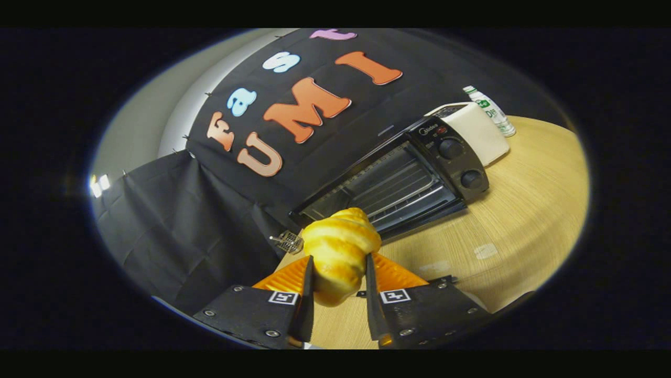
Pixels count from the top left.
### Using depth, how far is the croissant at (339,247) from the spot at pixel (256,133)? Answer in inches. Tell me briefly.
Around 37.8in.

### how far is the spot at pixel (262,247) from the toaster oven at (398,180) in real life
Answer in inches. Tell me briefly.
About 46.4in, straight-line.

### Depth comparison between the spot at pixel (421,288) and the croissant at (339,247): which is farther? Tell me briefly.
The croissant at (339,247) is the more distant one.

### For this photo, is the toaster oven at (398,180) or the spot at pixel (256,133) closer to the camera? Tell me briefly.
The toaster oven at (398,180), I think.

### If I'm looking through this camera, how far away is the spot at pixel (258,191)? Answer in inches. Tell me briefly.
43.4in, roughly.

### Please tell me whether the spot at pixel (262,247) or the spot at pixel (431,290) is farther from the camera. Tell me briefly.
That would be the spot at pixel (262,247).

